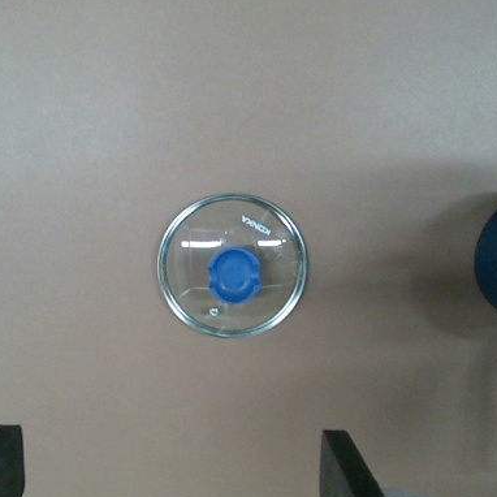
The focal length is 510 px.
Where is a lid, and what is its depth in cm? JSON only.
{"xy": [233, 255], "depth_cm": 53.3}
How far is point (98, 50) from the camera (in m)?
0.55
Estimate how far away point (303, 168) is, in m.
0.57
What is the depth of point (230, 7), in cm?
53.6
